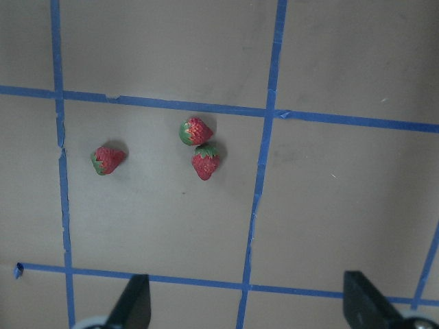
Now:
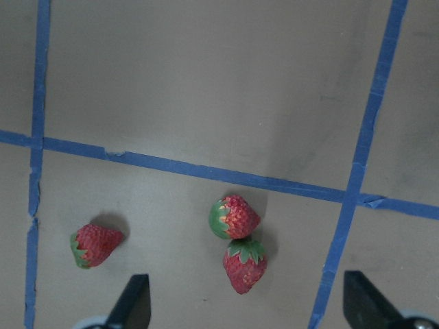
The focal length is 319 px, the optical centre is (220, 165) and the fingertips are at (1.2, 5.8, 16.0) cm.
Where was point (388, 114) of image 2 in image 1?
[286, 55]
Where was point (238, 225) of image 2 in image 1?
[197, 134]
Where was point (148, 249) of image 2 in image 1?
[142, 161]
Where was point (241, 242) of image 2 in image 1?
[201, 147]
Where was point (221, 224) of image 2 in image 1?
[186, 134]
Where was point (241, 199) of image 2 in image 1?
[198, 119]
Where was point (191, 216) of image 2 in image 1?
[168, 136]
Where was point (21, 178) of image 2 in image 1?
[50, 121]
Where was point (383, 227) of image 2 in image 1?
[292, 130]
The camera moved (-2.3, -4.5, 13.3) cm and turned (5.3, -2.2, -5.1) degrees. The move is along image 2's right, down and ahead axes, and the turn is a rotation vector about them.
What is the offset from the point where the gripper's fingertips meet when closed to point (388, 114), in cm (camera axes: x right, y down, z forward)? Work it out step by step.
In image 1: (286, 55)
Lens distortion: small
Corrected for the turn = (286, 55) rotated by (-5.3, 2.2, 5.1) degrees = (305, 93)
Parallax in x = 305 - 388 = -83 px
Pixels from centre = 305 - 220 = 85 px
Depth = (focal length * move right - pixels from centre * move ahead) / parallax = (319 * (-2.3) - 85 * 13.3) / (-83) = (-733.7 - 1130.5) / (-83) = -1864.2 / (-83) = 22.5 cm
Right of the camera = (x - centre x) * depth / focal length = (388 - 220) * 22.5 / 319 = 11.8 cm
Down from the camera = (y - centre y) * depth / focal length = (114 - 165) * 22.5 / 319 = -3.6 cm
Offset = (right, down, depth) - fingertips = (11.8, -3.6, 22.5) - (1.2, 5.8, 16.0) = (10.6, -9.4, 6.5) cm
Is that point where the fingertips would close? no
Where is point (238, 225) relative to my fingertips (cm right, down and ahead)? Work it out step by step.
In image 1: (197, 134)
Lens distortion: small
Corrected for the turn = (197, 134) rotated by (-5.3, 2.2, 5.1) degrees = (211, 162)
Parallax in y = 162 - 225 = -63 px
Pixels from centre = 162 - 165 = -3 px
Depth = (focal length * move down - pixels from centre * move ahead) / parallax = (319 * (-4.5) - (-3) * 13.3) / (-63) = (-1435.5 - (-39.9)) / (-63) = -1395.6 / (-63) = 22.2 cm
Right of the camera = (x - centre x) * depth / focal length = (238 - 220) * 22.2 / 319 = 1.3 cm
Down from the camera = (y - centre y) * depth / focal length = (225 - 165) * 22.2 / 319 = 4.2 cm
Offset = (right, down, depth) - fingertips = (1.3, 4.2, 22.2) - (1.2, 5.8, 16.0) = (0.1, -1.6, 6.2) cm
Is that point where the fingertips would close? no
